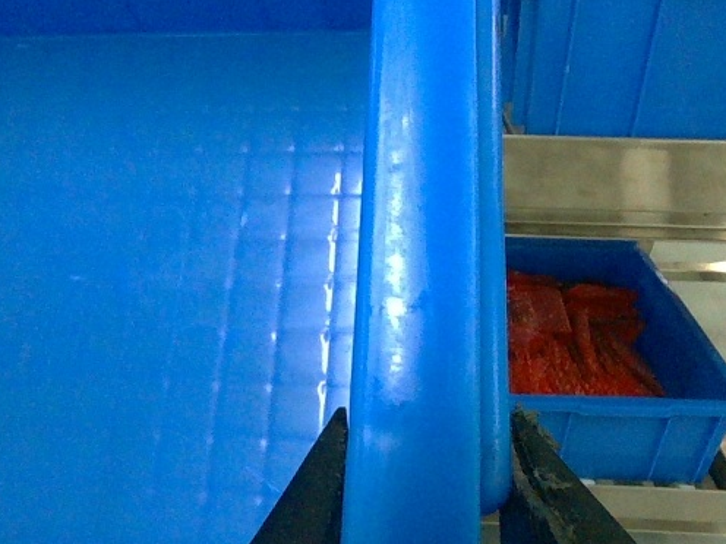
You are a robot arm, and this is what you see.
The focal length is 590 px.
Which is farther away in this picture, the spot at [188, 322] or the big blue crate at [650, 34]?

big blue crate at [650, 34]

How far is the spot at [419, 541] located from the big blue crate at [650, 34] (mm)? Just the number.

516

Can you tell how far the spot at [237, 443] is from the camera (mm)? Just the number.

220

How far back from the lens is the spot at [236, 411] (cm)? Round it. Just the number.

23

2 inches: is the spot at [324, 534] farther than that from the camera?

Yes

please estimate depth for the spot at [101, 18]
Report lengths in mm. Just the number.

297

